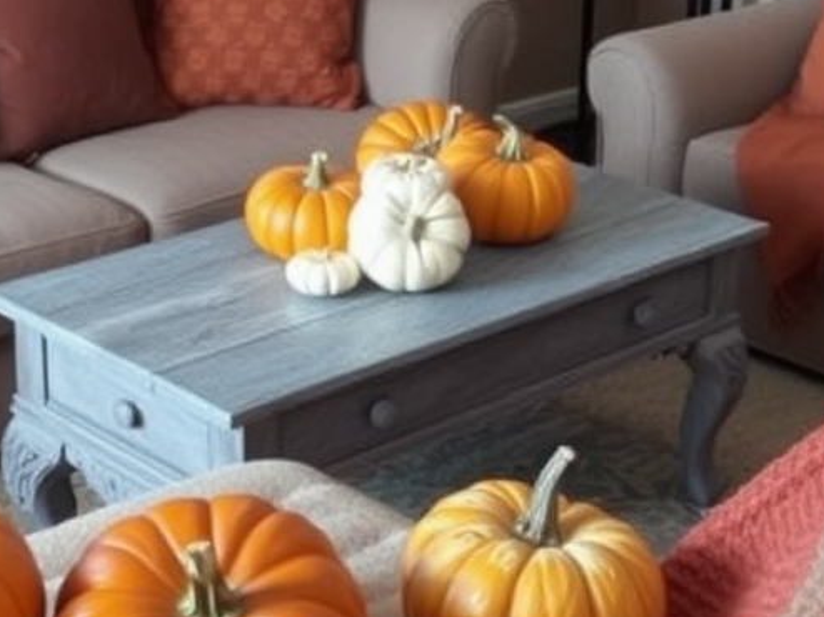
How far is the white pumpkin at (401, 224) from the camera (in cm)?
264.6
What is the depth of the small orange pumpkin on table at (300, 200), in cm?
271.5
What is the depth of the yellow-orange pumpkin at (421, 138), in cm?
289.8
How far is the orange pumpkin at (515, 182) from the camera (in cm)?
280.7
